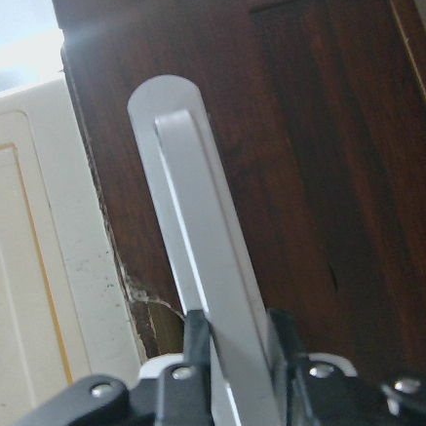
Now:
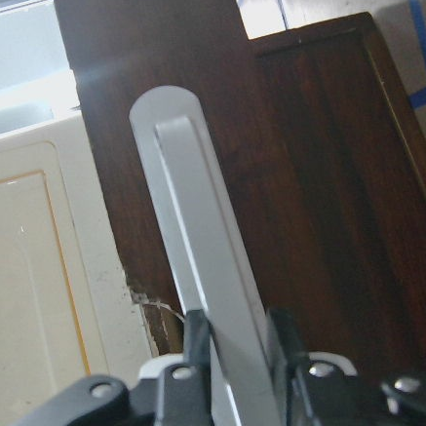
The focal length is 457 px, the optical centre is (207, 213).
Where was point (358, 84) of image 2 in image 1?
[378, 42]
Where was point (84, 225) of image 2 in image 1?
[62, 207]
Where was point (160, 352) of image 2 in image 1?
[149, 351]
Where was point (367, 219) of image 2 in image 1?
[386, 201]
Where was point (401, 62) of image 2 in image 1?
out of view
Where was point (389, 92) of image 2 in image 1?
[414, 51]
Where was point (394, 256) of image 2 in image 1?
[415, 244]
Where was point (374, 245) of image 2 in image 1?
[393, 230]
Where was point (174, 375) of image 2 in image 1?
on the gripper
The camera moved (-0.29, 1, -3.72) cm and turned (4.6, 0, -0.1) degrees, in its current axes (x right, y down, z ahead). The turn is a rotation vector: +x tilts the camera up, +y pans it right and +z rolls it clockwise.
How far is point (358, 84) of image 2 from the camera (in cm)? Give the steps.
In image 1: (378, 42)
Lens distortion: small
With the camera's turn undone = (378, 42) rotated by (-4.6, 0, 0.1) degrees = (374, 83)
Disparity in x = 374 - 358 = 16 px
Pixels from centre = 374 - 207 = 167 px
Depth = (focal length * move right - pixels from centre * move ahead) / disparity = (457 * (-0.29) - 167 * (-3.72)) / 16 = (-132.53 - (-621.24)) / 16 = 488.71 / 16 = 30.5 cm
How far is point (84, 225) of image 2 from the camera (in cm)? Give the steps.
In image 1: (62, 207)
Lens distortion: small
With the camera's turn undone = (62, 207) rotated by (-4.6, 0, 0.1) degrees = (62, 243)
Disparity in x = 62 - 84 = -22 px
Pixels from centre = 62 - 207 = -145 px
Depth = (focal length * move right - pixels from centre * move ahead) / disparity = (457 * (-0.29) - (-145) * (-3.72)) / (-22) = (-132.53 - 539.4) / (-22) = -671.93 / (-22) = 30.5 cm
